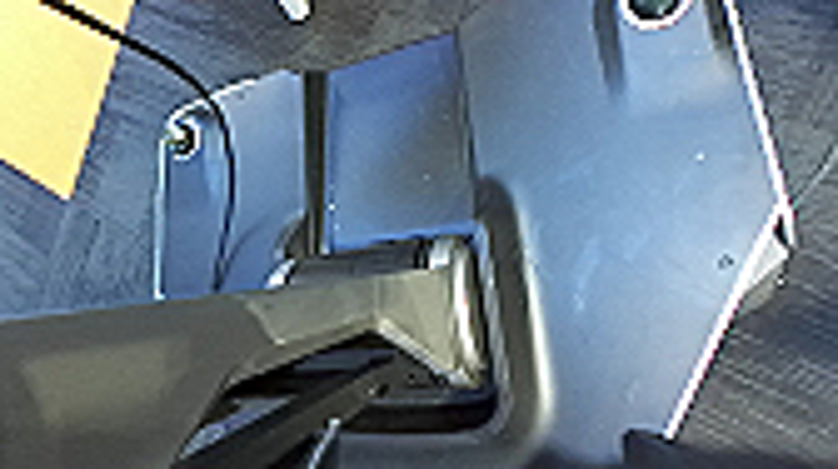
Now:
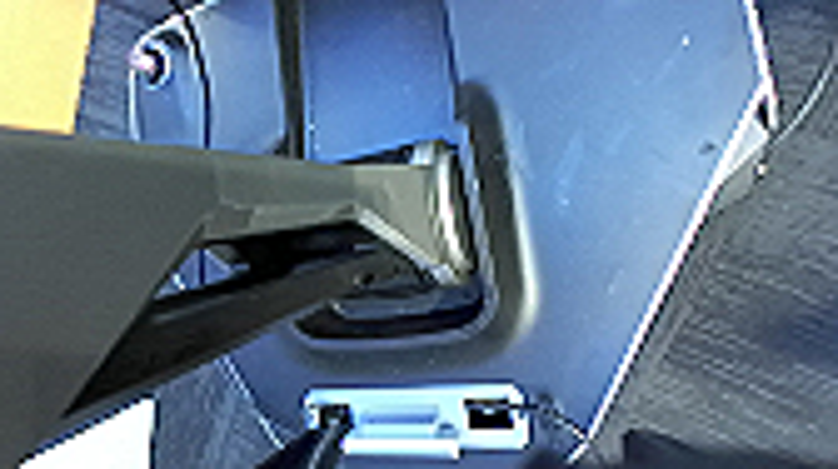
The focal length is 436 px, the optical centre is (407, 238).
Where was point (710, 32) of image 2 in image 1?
[723, 151]
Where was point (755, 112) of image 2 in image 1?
[775, 227]
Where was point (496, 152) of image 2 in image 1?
[511, 249]
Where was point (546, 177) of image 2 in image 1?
[561, 276]
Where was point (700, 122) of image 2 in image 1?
[717, 236]
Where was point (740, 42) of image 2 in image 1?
[755, 162]
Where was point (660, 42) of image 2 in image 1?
[675, 156]
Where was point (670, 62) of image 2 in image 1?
[686, 176]
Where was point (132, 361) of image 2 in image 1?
moved
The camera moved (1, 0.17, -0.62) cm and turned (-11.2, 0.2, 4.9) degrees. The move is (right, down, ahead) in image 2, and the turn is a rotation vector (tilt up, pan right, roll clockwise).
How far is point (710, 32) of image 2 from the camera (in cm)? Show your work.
In image 1: (723, 151)
Lens distortion: small
With the camera's turn undone = (723, 151) rotated by (11.2, -0.2, -4.9) degrees = (729, 29)
Parallax in x = 729 - 710 = 19 px
Pixels from centre = 729 - 407 = 322 px
Depth = (focal length × move right - pixels from centre × move ahead) / parallax = (436 × 1 - 322 × (-0.62)) / 19 = (436 - (-199.64)) / 19 = 635.64 / 19 = 33.5 cm
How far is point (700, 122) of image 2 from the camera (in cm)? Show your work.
In image 1: (717, 236)
Lens distortion: small
With the camera's turn undone = (717, 236) rotated by (11.2, -0.2, -4.9) degrees = (718, 122)
Parallax in x = 718 - 700 = 18 px
Pixels from centre = 718 - 407 = 311 px
Depth = (focal length × move right - pixels from centre × move ahead) / parallax = (436 × 1 - 311 × (-0.62)) / 18 = (436 - (-192.82)) / 18 = 628.82 / 18 = 34.9 cm
